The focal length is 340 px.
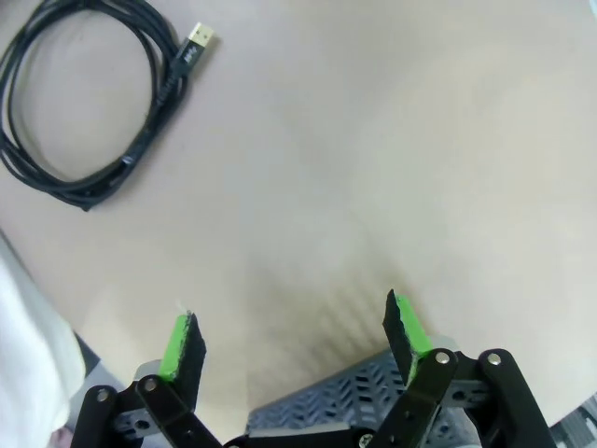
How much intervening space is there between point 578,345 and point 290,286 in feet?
1.238

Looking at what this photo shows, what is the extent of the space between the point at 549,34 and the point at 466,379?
10.67 inches

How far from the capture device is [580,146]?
0.218 metres

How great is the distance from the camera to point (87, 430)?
6.9 centimetres

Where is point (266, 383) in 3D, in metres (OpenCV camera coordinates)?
(-0.032, 0.149, 0.304)

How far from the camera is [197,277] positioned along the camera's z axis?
260 mm

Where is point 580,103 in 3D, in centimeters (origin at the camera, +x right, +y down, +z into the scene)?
(24.3, -10.9, 20.4)

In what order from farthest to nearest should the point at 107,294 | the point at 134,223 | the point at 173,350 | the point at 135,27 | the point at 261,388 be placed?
1. the point at 261,388
2. the point at 107,294
3. the point at 134,223
4. the point at 135,27
5. the point at 173,350

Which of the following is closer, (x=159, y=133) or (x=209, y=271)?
(x=159, y=133)

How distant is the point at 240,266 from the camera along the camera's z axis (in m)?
0.256

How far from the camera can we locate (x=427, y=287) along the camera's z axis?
0.265 metres

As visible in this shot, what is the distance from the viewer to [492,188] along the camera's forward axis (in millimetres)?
233

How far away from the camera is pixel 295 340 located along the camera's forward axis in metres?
0.283

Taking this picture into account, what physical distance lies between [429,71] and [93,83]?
0.242 m

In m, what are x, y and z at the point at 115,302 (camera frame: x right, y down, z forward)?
(-0.166, 0.066, 0.269)

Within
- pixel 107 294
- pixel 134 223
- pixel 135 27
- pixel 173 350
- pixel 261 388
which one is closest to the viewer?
pixel 173 350

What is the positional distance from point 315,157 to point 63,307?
28.0cm

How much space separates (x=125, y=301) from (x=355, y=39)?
0.278 m

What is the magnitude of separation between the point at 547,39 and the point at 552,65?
22 millimetres

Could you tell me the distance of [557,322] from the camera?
28.7cm

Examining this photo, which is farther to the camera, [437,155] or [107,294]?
[107,294]

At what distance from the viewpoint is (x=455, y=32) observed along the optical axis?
192 millimetres

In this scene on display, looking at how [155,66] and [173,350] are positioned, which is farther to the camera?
[155,66]
